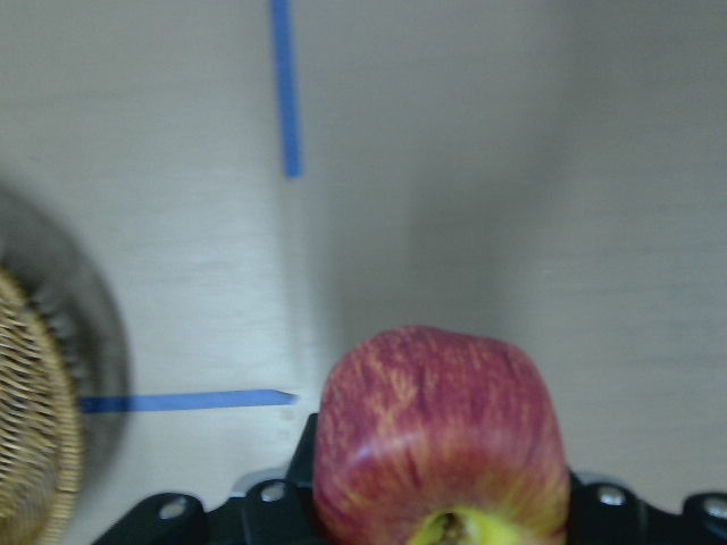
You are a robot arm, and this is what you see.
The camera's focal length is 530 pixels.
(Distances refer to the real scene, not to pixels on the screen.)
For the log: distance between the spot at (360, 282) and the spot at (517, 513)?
18.3 cm

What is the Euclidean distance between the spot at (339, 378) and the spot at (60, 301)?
23.0 cm

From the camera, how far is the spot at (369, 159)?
26.5 cm

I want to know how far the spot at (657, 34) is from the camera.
24.3 cm

